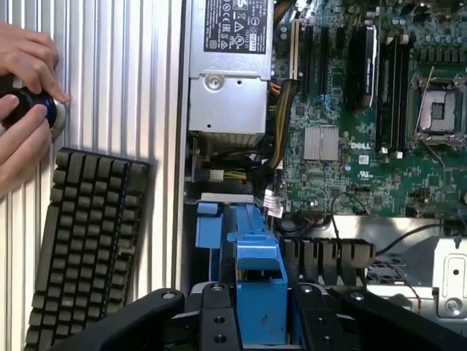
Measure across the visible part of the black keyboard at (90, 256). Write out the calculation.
Physical size ≈ 12.1 cm
Edge pixels: (41, 248), (131, 263)
Apparent size = sqrt((131 - 41)^2 + (263 - 248)^2) = 91 px
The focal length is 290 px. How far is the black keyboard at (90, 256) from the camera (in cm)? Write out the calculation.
Depth = focal length * physical size / apparent size = 290 * 12.1 / 91 = 38.6 cm
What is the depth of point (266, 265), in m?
0.12
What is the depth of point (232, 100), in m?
0.23
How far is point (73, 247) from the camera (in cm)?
37.3
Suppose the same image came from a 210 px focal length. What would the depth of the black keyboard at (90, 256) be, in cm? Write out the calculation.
Depth = focal length * physical size / apparent size = 210 * 12.1 / 91 = 27.9 cm
